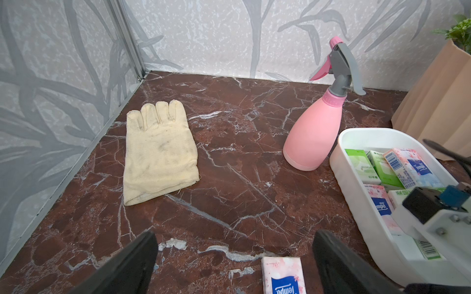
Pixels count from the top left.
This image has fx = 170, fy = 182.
### Can you tell which is nearer the fingertips, the box at column 391, row 183 or the pink spray bottle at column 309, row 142?
The pink spray bottle.

### Would the gripper still be short of the beige glove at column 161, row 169 after advancing 38 centimetres in the direction it points? Answer yes or no.
No.

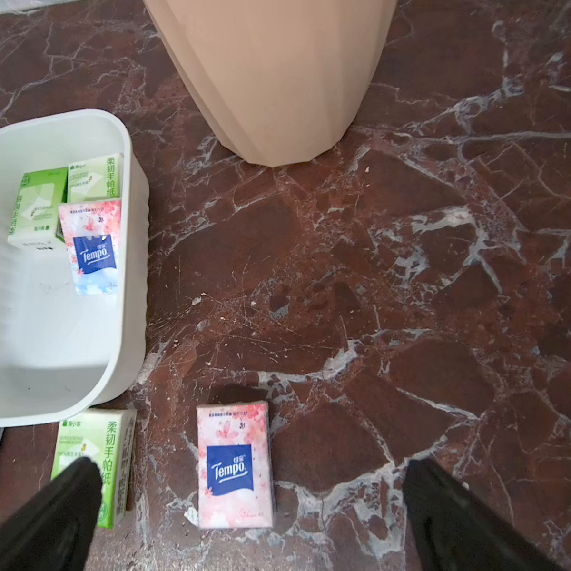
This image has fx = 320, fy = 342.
### Can you tell which is nearer the fingertips, the white storage box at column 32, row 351 or the pink packet at column 235, row 465?
The pink packet.

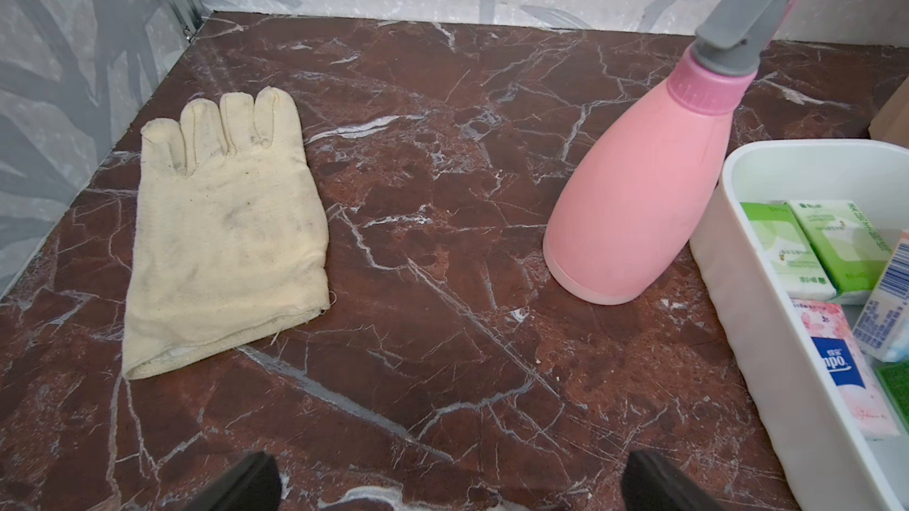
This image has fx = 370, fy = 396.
### Can you tell which is nearer the fingertips, the pink packet at column 822, row 315 or the green packet at column 851, row 247?
The pink packet.

